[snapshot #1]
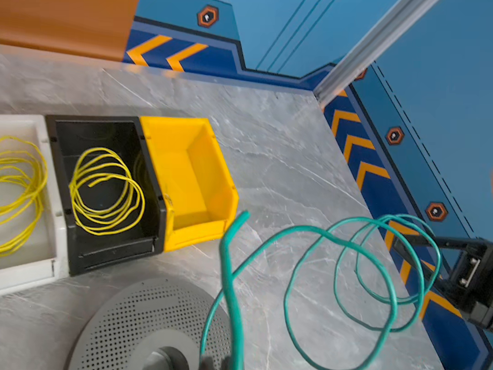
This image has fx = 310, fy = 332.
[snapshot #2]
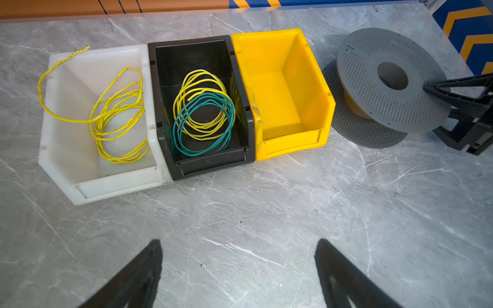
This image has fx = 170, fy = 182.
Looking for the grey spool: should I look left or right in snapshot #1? Left
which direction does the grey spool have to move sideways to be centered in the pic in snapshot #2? Left
